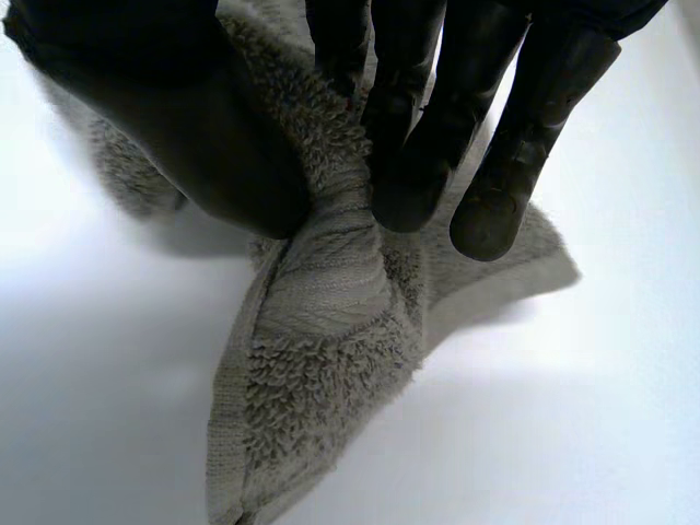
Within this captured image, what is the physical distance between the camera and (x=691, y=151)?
1.719 ft

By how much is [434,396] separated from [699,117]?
0.544m

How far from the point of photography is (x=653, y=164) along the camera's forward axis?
1.597 ft

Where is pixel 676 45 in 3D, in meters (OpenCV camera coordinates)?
(0.474, -0.306, 0.613)

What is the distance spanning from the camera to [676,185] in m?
0.491

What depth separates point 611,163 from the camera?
463 millimetres

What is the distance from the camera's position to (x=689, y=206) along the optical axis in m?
0.487

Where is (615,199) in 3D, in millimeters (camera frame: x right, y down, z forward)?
(283, -62, 450)

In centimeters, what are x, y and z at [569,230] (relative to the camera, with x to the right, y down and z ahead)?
(21.9, -2.8, 42.0)

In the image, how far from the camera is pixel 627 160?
1.551 feet

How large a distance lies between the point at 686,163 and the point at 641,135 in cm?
7.3

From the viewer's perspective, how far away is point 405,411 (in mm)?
333

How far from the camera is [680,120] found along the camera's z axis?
1.773ft

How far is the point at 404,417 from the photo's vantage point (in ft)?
1.090
